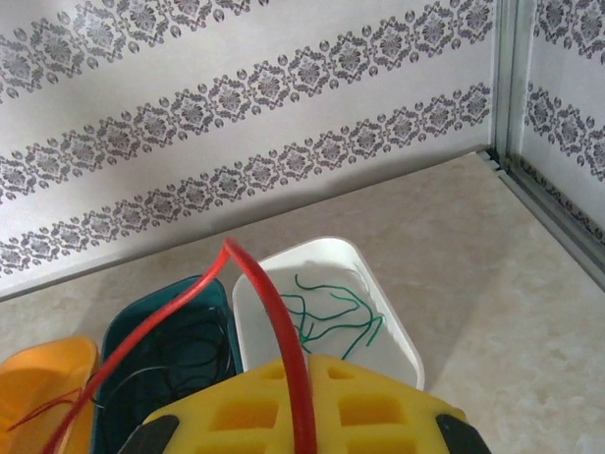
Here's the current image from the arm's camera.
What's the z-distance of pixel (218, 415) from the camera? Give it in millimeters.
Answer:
67 millimeters
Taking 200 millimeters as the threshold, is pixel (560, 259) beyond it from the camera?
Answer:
yep
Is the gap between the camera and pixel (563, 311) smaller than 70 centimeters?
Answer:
yep
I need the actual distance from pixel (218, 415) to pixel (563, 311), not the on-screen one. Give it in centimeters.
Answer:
45.2 centimeters
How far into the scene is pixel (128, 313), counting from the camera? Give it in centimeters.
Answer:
50.3 centimeters
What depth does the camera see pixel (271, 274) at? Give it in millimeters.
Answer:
507 millimeters
